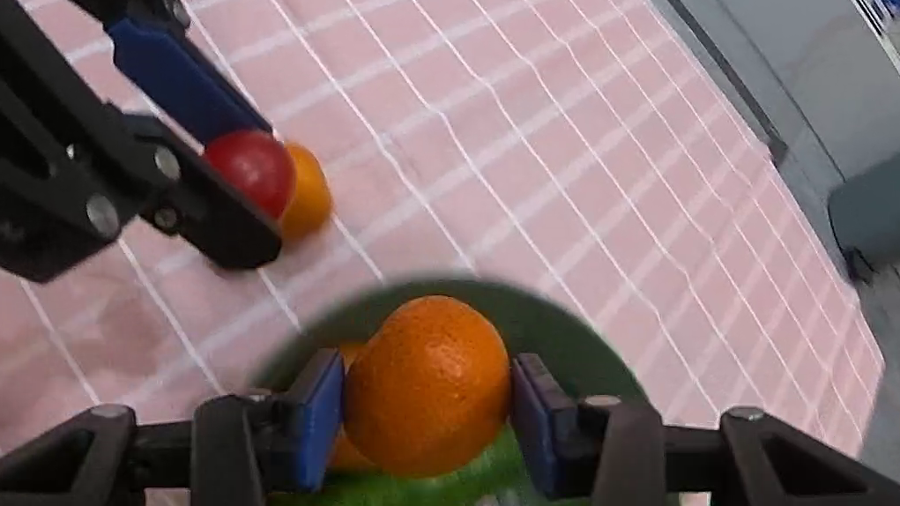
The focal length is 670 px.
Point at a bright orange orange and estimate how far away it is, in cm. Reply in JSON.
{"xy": [427, 383], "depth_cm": 13.7}
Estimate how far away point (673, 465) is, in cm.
9.1
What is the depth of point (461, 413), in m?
0.14
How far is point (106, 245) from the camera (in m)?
0.10
